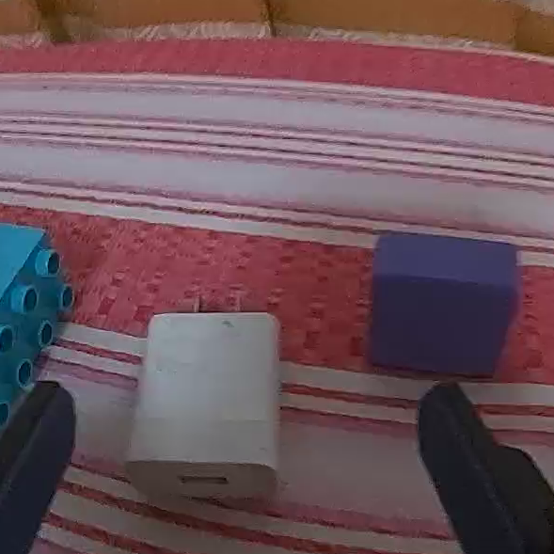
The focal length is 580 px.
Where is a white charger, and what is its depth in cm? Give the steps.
Pixel: (208, 386)
Edge pixels: (137, 403), (278, 407)
Span in the image = √((278 − 137)² + (407 − 403)²) = 141 px
Real span ≈ 3.6 cm
Distance from the camera = focal length × real span / span in the image = 580 × 3.6 / 141 = 14.8 cm
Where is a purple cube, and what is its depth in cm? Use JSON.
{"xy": [443, 292], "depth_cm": 14.0}
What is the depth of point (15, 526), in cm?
7.9
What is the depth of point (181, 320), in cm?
16.0
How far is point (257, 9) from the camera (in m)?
0.334
